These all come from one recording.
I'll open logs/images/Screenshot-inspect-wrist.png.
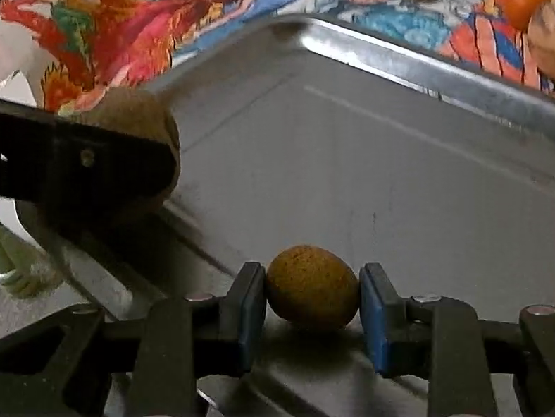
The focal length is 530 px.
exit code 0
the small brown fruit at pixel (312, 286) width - 2.7 cm
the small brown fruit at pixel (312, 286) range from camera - 13.7 cm
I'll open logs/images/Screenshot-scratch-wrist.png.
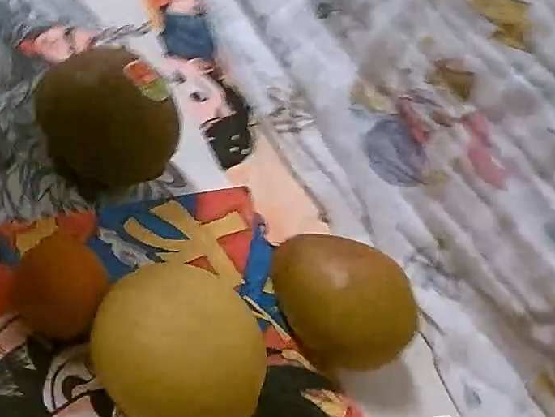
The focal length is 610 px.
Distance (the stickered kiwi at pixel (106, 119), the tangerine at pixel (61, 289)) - 7.6 cm
